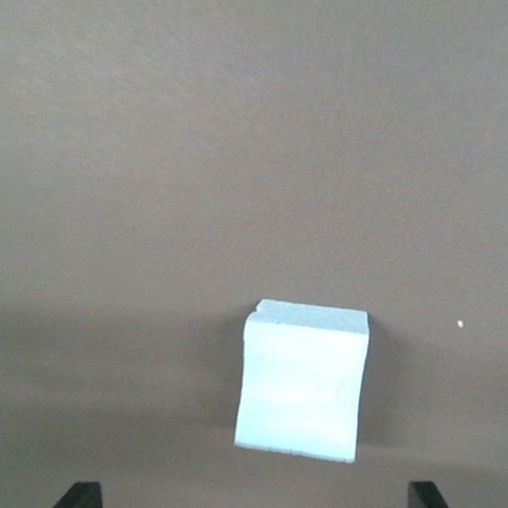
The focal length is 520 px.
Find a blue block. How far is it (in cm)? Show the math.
Position in the image: (300, 394)
Opposite edges: (242, 373), (361, 387)
Span in the image = √((361 − 242)² + (387 − 373)²) = 120 px
Real span ≈ 5.6 cm
Depth = focal length × real span ÷ span in the image = 520 × 5.6 ÷ 120 = 24.3 cm
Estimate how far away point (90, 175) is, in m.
0.292
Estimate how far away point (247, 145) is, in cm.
27.9
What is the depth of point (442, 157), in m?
0.270
